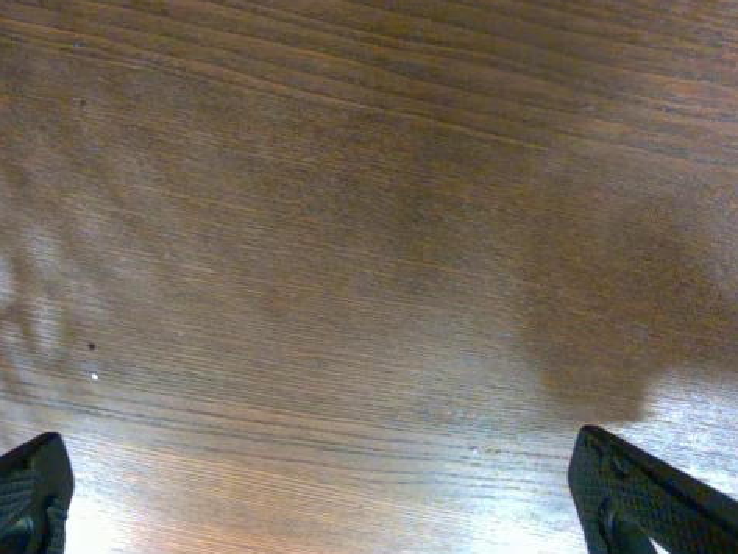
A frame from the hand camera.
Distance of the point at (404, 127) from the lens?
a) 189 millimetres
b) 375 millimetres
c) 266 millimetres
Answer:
a
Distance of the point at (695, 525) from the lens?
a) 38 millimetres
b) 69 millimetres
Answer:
b
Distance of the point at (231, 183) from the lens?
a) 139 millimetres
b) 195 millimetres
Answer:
b
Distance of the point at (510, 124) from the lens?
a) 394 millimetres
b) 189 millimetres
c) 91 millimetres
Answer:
b
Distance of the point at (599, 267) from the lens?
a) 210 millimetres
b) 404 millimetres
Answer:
a
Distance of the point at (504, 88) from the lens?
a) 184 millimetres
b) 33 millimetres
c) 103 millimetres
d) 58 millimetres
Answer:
a
